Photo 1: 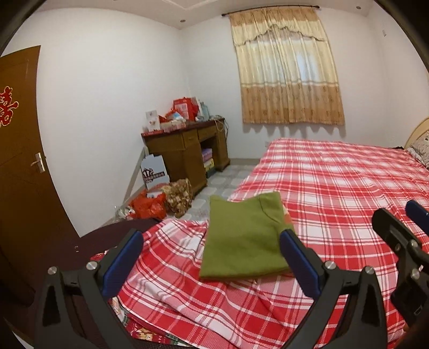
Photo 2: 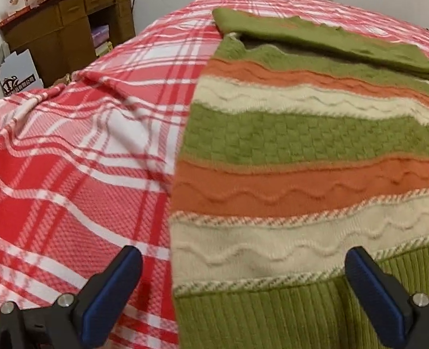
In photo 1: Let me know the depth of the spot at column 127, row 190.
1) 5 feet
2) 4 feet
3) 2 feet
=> 1
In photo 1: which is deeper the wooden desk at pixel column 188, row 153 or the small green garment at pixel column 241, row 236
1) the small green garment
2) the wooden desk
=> 2
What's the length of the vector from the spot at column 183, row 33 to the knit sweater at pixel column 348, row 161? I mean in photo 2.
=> 1 foot.
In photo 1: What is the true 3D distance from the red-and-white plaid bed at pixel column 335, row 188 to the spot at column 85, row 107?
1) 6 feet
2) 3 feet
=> 1
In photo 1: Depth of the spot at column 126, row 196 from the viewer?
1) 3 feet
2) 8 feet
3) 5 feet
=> 3
